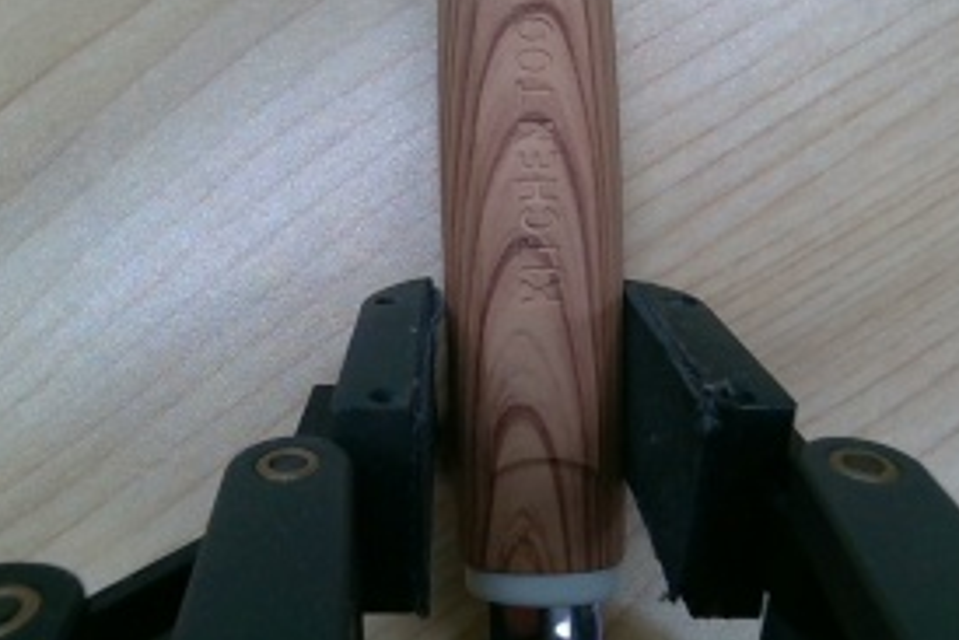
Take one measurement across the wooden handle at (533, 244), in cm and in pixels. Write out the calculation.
Real span: about 2.0 cm
Edge pixels: (445, 248), (616, 242)
Apparent span = sqrt((616 - 445)^2 + (248 - 242)^2) = 171 px
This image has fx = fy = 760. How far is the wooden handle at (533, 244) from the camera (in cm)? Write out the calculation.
Depth = focal length * real span / apparent span = 760 * 2.0 / 171 = 8.9 cm
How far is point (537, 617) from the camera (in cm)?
8.8
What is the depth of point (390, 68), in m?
0.111
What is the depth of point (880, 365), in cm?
10.9
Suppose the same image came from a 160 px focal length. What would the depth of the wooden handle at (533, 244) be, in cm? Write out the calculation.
Depth = focal length * real span / apparent span = 160 * 2.0 / 171 = 1.9 cm
